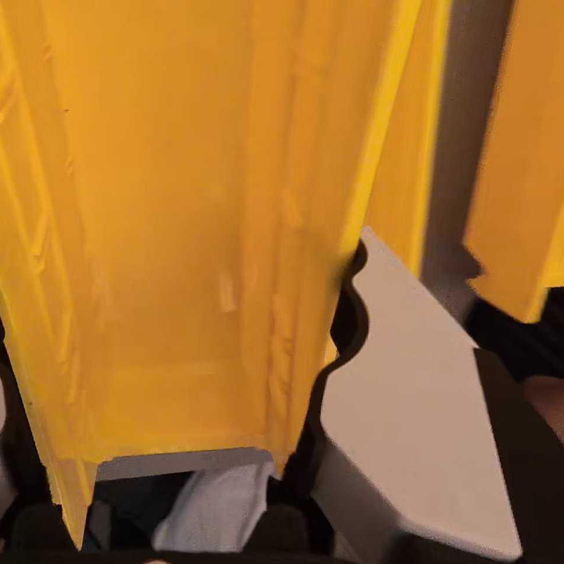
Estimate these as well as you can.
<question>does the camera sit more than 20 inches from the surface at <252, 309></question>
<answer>No</answer>
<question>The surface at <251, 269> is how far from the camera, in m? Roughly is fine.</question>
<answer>0.22</answer>
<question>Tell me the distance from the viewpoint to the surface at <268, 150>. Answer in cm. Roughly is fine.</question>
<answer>18</answer>
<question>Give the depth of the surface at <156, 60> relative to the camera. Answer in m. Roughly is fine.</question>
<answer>0.19</answer>
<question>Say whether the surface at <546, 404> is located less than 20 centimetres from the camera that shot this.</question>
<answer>No</answer>
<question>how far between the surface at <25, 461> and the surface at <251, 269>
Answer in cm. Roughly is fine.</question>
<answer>16</answer>
